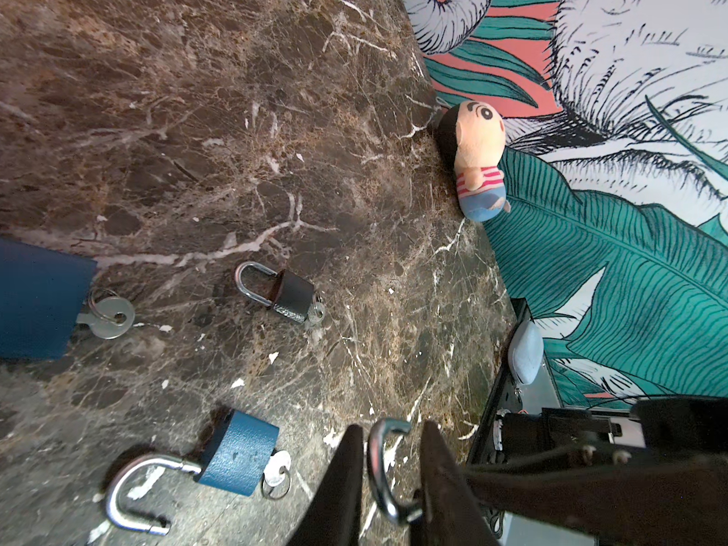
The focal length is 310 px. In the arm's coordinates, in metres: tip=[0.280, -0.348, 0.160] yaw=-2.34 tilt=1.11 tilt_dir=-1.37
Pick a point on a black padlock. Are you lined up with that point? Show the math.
Black padlock: at (291, 295)
Spot straight below the gripper: (201, 418)
Offset right in the picture: about 0.042 m
Offset up in the picture: about 0.077 m
Picture right, in the arm's axes = (cos(yaw), sin(yaw)) = (cos(-2.34), sin(-2.34)) = (-0.696, -0.718)
Picture up, in the arm's axes = (-sin(yaw), cos(yaw)) = (0.718, -0.696)
Move = offset right * picture right + offset up * picture up = 0.042 * (-0.696, -0.718) + 0.077 * (0.718, -0.696) = (0.026, -0.084) m
New position = tip + move = (0.280, -0.348) + (0.026, -0.084) = (0.306, -0.432) m
Length of the move = sqrt(0.026^2 + (-0.084)^2) = 0.088 m
Lined up (within 0.02 m)? 0.088 >= 0.02, so no
